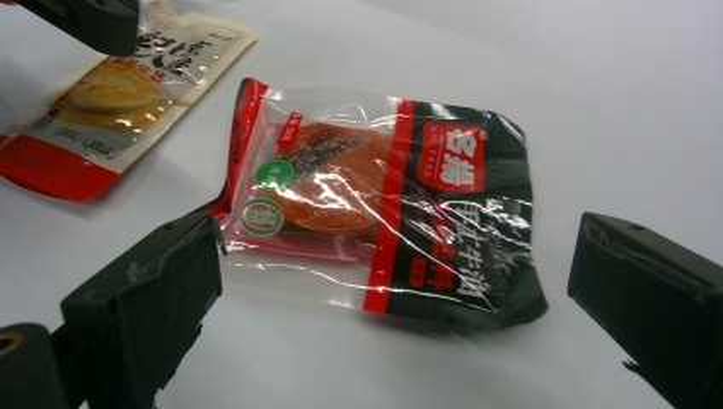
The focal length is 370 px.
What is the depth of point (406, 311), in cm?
14.0
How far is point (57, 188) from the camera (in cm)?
17.4
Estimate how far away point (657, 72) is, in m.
0.221
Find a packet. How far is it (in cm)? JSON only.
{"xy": [375, 200], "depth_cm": 15.9}
